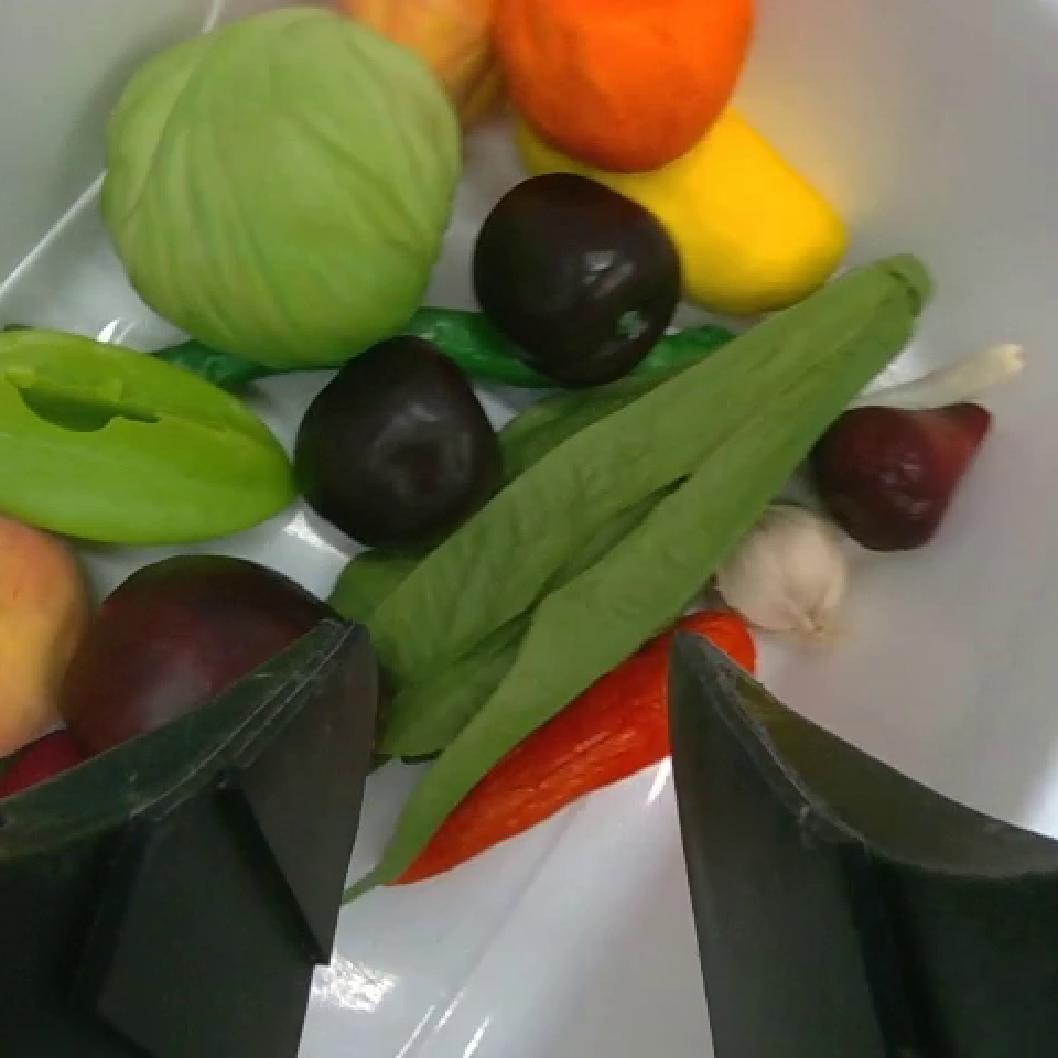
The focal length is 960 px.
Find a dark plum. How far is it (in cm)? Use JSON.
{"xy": [177, 644], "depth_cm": 24.5}
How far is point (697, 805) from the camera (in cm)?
11.3
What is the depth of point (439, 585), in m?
0.298
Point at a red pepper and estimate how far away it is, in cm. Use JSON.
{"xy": [580, 748], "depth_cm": 31.0}
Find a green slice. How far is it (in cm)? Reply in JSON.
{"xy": [106, 437], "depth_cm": 26.2}
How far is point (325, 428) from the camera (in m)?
0.278
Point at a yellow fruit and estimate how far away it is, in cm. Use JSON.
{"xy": [732, 210], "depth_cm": 31.2}
